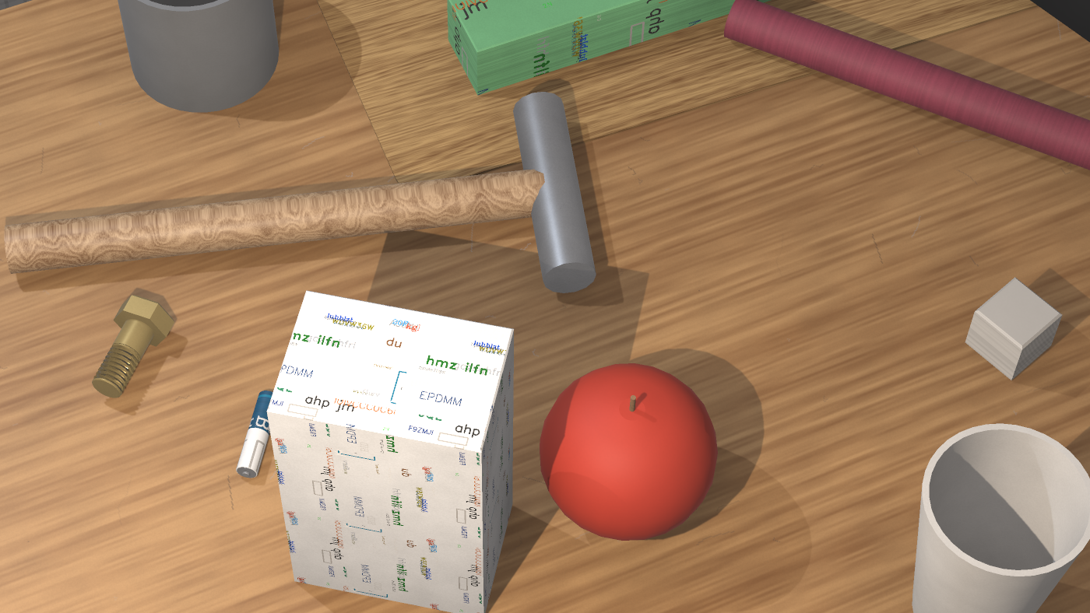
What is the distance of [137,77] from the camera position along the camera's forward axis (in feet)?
4.048

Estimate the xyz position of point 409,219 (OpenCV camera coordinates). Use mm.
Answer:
(-69, -44, 1168)

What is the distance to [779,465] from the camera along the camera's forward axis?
3.653 ft

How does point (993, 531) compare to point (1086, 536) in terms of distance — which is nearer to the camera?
point (1086, 536)

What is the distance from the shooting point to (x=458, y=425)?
94.3 centimetres

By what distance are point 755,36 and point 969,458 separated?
0.316m

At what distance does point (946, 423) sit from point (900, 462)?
33 millimetres

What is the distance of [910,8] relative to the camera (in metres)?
1.275

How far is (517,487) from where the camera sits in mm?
1104

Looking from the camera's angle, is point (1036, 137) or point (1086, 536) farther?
point (1036, 137)

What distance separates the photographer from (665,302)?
3.823ft

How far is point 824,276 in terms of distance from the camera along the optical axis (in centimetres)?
117.6

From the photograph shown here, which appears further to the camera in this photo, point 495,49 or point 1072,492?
point 495,49

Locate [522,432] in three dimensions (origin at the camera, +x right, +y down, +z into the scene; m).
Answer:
(-0.011, 0.061, 1.122)

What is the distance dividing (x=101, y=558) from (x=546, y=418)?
22.0 centimetres

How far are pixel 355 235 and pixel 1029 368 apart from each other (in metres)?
0.346

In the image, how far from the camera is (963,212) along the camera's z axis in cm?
120.0
